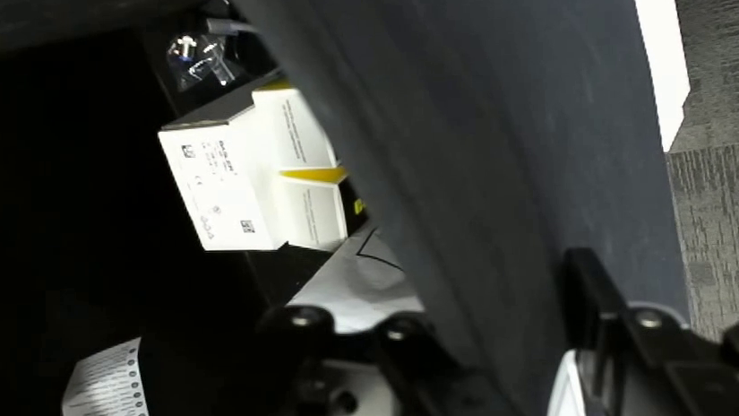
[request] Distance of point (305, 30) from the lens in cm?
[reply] 11
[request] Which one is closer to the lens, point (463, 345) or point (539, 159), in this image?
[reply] point (463, 345)
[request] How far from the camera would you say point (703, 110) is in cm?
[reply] 126
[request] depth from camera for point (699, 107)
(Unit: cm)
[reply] 127
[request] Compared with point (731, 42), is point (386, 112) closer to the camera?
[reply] yes
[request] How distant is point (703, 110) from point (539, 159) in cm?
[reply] 127
